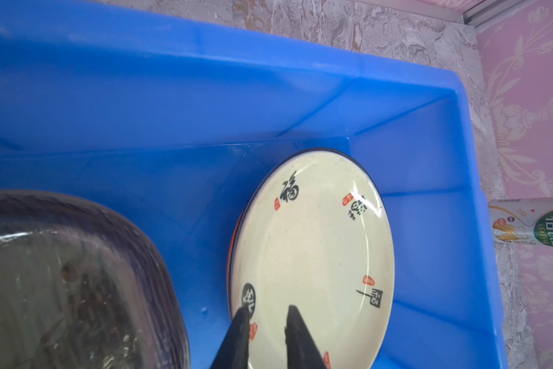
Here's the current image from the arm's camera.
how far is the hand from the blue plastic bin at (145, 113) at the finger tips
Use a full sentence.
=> The distance separating the blue plastic bin at (145, 113) from the fingertips is 3.9 in.
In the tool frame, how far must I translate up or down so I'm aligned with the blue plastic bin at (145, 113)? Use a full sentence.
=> The gripper's vertical error to the blue plastic bin at (145, 113), expressed in its own frame, is 2.9 in up.
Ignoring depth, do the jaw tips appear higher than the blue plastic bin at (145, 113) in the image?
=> No.
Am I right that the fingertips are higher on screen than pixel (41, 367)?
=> Yes.
